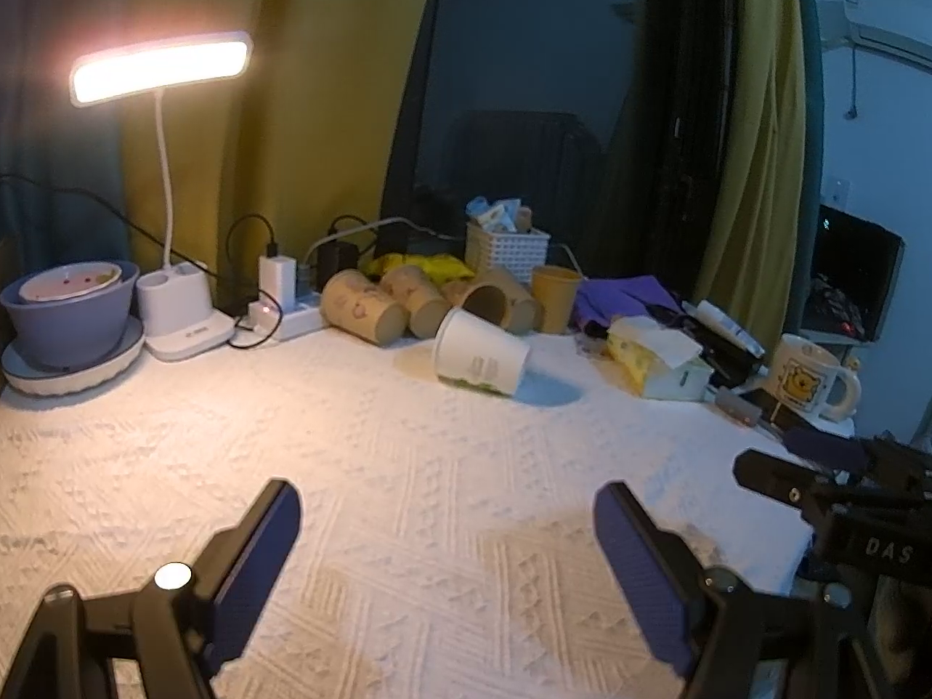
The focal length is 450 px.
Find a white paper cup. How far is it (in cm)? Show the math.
Pixel: (476, 352)
Edges: (436, 338), (525, 368)
Apparent size = √((525 - 436)² + (368 - 338)²) = 94 px
Physical size ≈ 8.6 cm
Distance from the camera = focal length · physical size / apparent size = 450 · 8.6 / 94 = 41.2 cm
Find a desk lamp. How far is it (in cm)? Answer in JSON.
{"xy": [182, 323], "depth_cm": 43.8}
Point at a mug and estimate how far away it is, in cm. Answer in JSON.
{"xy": [803, 372], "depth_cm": 41.8}
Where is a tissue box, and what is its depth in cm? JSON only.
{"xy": [662, 362], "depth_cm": 42.8}
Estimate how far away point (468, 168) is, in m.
0.702
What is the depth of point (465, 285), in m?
0.541
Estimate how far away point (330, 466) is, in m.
0.307
